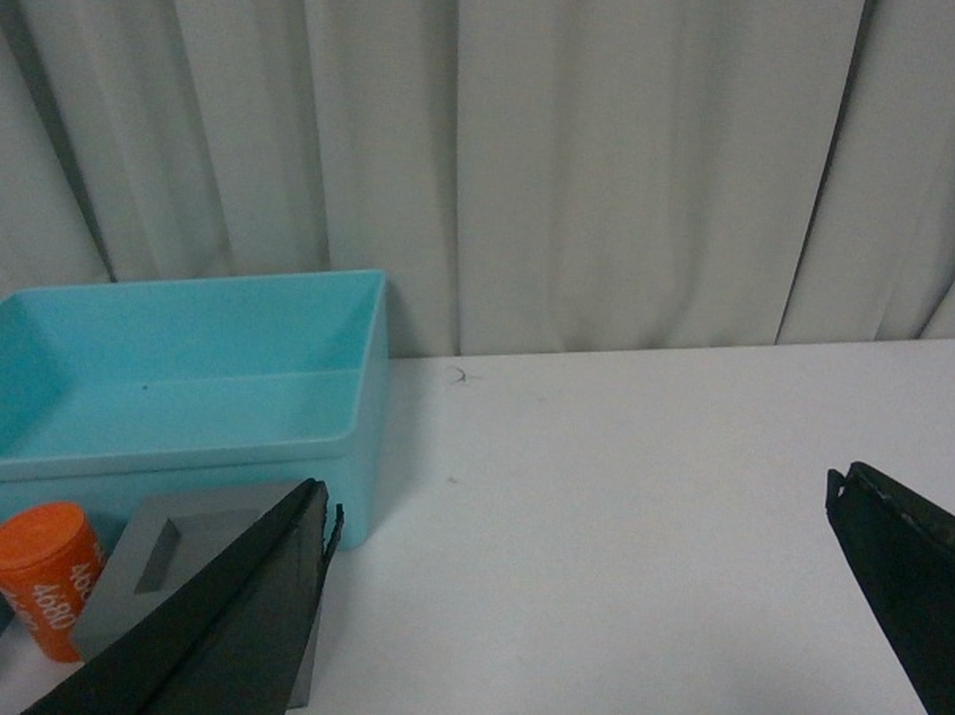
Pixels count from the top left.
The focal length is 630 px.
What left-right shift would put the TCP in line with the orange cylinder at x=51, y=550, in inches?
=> 9.5 inches to the left.
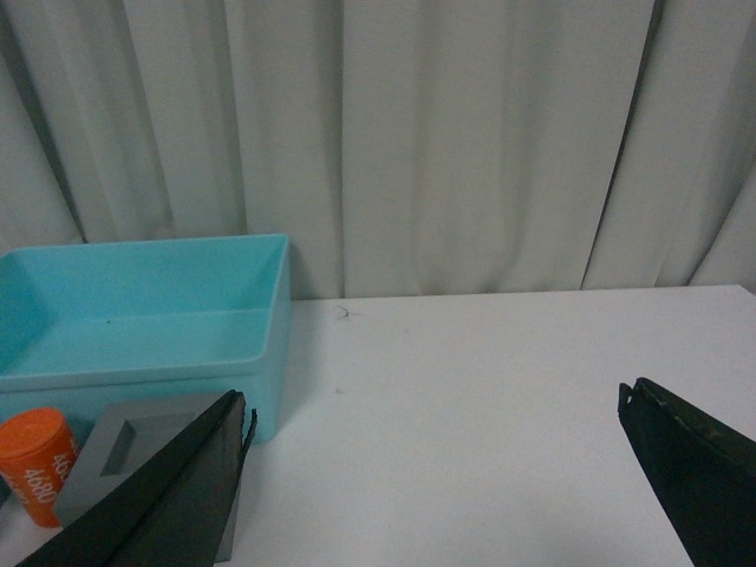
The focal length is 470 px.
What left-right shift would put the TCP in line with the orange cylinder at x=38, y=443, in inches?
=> 9.5 inches to the left.
